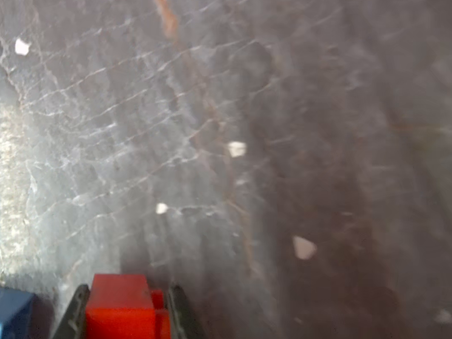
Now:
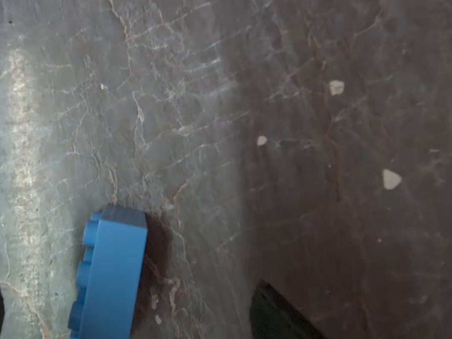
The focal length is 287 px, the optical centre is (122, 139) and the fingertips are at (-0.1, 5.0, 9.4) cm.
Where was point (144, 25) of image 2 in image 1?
[39, 92]
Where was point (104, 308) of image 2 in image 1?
out of view
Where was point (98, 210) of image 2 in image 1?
out of view
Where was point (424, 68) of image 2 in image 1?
[326, 126]
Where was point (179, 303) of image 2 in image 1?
out of view
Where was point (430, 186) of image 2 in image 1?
[347, 254]
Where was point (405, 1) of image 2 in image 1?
[298, 60]
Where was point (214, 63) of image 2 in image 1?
[110, 128]
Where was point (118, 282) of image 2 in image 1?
out of view
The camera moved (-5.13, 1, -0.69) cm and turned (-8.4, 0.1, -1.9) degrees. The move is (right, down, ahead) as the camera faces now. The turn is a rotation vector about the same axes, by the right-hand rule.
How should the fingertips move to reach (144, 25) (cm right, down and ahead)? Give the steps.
Match in image 1: (39, 92)
Lens distortion: small
Without the rotation = (39, 92) rotated by (8.4, -0.1, 1.9) degrees = (38, 44)
Disparity in x = 38 - 144 = -106 px
Pixels from centre = 38 - 122 = -84 px
Depth = (focal length × move right - pixels from centre × move ahead) / disparity = (287 × (-5.13) - (-84) × (-0.69)) / (-106) = (-1472.31 - 57.96) / (-106) = -1530.27 / (-106) = 14.4 cm
Right of the camera ≈ 1.1 cm
Down from the camera ≈ -5.4 cm
Offset = (right, down, depth) - fingertips = (1.1, -5.4, 14.4) - (-0.1, 5.0, 9.4) = (1.2, -10.4, 5.0) cm
Between the fingers? no
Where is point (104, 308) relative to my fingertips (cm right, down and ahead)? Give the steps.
Match in image 1: out of view, so can't triangulate
Estimated depth ≈ 10.9 cm
Right of the camera ≈ -0.7 cm
Down from the camera ≈ 6.0 cm
Offset = (right, down, depth) - fingertips = (-0.7, 6.0, 10.9) - (-0.1, 5.0, 9.4) = (-0.6, 1.0, 1.5) cm
Between the fingers? maybe
